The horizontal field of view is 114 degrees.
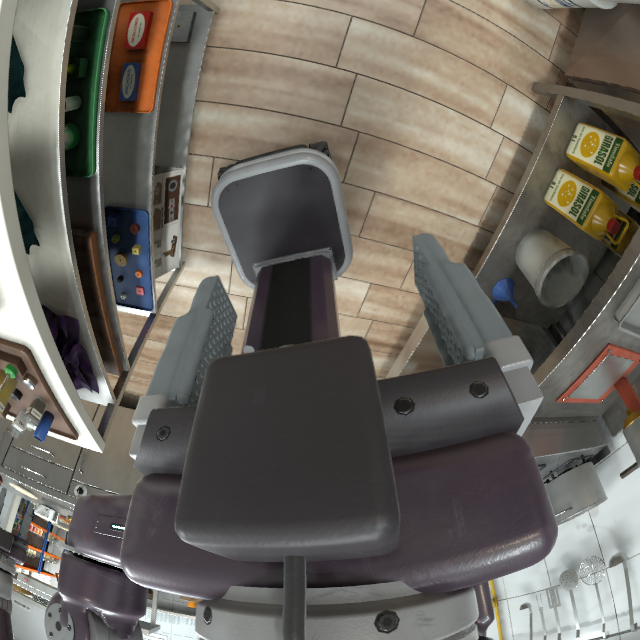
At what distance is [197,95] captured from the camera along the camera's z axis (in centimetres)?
85.6

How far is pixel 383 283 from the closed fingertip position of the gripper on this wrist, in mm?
1291

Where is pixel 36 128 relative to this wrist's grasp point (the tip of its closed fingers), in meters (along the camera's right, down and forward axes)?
(-0.429, -0.269, 0.131)

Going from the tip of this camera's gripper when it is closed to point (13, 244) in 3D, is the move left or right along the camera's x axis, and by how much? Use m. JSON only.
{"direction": "left", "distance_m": 0.404}

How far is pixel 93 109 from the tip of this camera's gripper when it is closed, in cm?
55.5

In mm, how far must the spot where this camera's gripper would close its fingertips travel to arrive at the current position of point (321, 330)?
586

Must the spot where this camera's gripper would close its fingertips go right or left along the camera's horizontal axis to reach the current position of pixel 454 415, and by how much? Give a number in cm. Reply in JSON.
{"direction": "right", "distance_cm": 2.9}

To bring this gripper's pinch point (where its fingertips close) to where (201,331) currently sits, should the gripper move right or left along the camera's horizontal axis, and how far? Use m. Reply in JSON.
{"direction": "left", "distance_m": 0.046}

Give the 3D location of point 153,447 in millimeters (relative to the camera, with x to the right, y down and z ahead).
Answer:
(-43, 33, 71)

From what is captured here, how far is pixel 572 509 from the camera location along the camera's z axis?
745 millimetres

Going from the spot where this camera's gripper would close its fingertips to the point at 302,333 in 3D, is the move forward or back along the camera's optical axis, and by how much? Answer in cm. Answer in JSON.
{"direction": "forward", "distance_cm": 59.0}

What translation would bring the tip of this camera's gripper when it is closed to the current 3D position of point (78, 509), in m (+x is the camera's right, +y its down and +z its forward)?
(-0.290, 0.249, 0.105)

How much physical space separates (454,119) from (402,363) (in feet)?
3.511

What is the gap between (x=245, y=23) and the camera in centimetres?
70.2

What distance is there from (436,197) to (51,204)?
3.994 feet

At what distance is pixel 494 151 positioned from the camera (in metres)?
1.003

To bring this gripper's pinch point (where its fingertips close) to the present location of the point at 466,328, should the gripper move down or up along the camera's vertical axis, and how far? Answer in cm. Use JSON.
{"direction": "down", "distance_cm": 2.4}

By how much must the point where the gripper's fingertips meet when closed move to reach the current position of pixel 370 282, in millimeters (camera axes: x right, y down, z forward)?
(224, -145, 1246)

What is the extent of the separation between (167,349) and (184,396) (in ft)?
0.087

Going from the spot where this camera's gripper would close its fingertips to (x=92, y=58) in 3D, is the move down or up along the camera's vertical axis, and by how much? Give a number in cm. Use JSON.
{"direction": "up", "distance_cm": 42.0}
